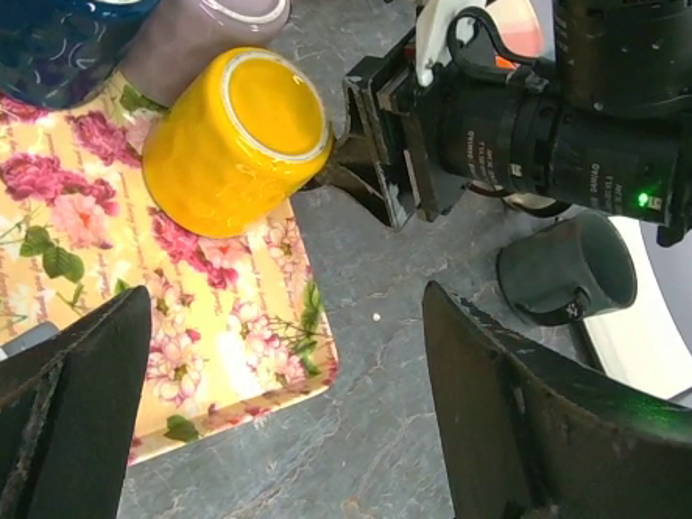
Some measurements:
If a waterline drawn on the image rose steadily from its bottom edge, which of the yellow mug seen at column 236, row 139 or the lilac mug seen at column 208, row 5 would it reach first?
the yellow mug

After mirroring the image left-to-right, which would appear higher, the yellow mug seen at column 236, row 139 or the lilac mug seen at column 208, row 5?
the lilac mug

